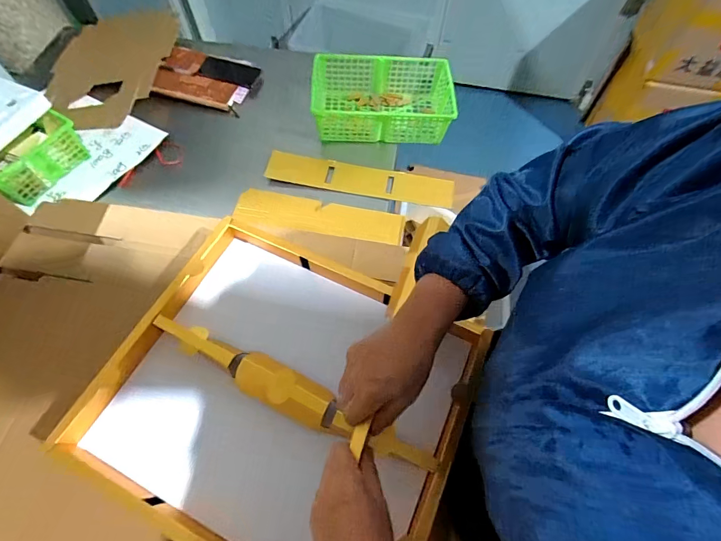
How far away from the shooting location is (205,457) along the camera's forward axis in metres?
0.480

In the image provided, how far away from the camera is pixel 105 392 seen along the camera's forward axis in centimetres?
47.8

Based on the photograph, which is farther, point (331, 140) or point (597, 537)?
point (331, 140)

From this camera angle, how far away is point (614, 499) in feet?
0.653

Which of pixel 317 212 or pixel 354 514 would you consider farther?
pixel 317 212

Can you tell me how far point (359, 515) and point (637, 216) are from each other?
311 millimetres

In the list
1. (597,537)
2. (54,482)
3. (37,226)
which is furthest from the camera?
(37,226)

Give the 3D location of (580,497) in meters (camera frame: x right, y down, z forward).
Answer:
(0.128, 0.132, 0.213)

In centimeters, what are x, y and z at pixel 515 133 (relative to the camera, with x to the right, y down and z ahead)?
(77.4, -68.6, 183.8)

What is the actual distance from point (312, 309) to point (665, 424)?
461 mm

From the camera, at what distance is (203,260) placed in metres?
0.568

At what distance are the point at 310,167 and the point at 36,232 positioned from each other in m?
0.544

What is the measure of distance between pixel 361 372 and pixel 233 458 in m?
0.265

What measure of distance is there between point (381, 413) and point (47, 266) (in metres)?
0.656

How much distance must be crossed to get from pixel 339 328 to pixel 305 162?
17.70 inches

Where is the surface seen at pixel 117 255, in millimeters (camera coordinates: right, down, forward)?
(-435, -27, 657)

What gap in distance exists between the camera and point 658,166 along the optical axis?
0.264 metres

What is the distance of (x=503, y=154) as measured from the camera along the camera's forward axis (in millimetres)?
1828

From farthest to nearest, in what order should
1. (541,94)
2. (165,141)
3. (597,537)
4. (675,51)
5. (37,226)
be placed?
(541,94) > (675,51) > (165,141) > (37,226) > (597,537)

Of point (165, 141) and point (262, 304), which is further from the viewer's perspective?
point (165, 141)

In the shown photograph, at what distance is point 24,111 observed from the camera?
76.5 cm

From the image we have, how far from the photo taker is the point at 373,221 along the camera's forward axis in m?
0.807

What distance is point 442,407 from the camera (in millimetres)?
508
